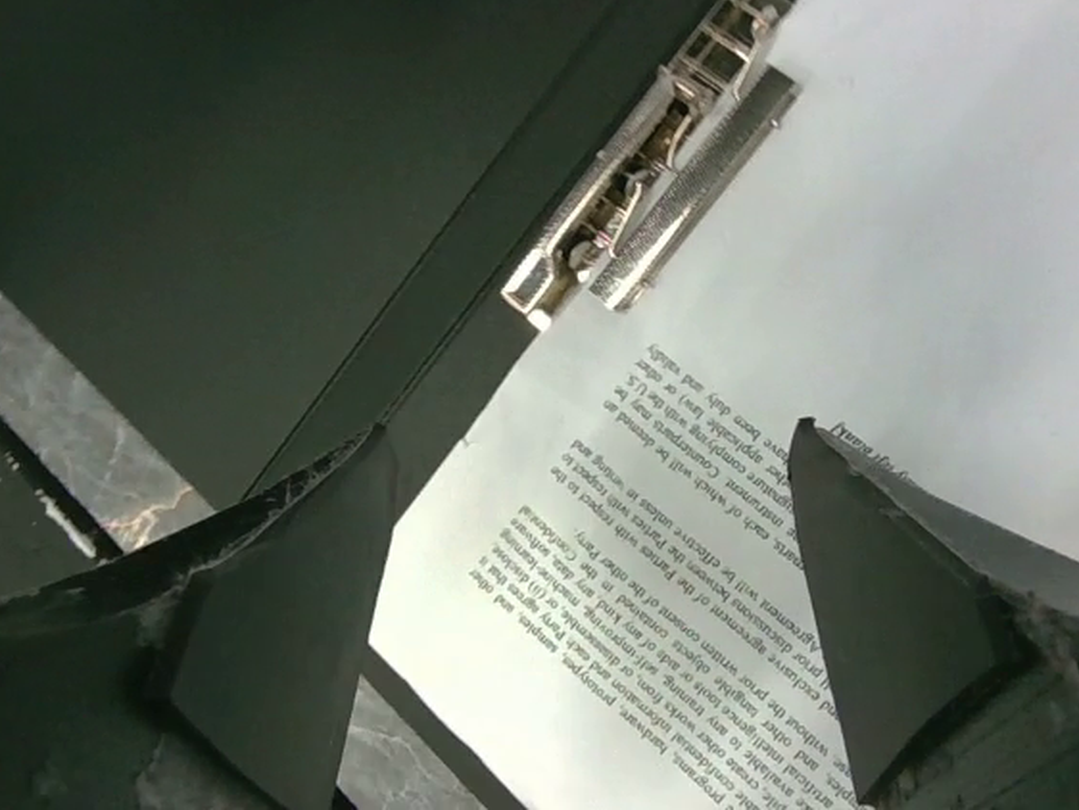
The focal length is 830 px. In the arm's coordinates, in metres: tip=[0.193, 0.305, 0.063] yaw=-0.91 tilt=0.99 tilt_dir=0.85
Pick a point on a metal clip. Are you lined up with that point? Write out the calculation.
Metal clip: at (596, 235)
Where the gripper would land if it went straight down: (656, 438)
Offset right in the picture ≈ -0.014 m
Offset up in the picture ≈ 0.050 m
Picture right, in the arm's axes = (cos(yaw), sin(yaw)) = (cos(-0.91), sin(-0.91)) = (0.614, -0.790)
Picture up, in the arm's axes = (-sin(yaw), cos(yaw)) = (0.790, 0.614)
Move = offset right · picture right + offset up · picture up = -0.014 · (0.614, -0.790) + 0.050 · (0.790, 0.614) = (0.031, 0.042) m
New position = tip + move = (0.193, 0.305) + (0.031, 0.042) = (0.224, 0.347) m
Length of the move = √(0.031² + 0.042²) = 0.052 m
Lined up (within 0.02 m)? 0.052 ≥ 0.02, so no
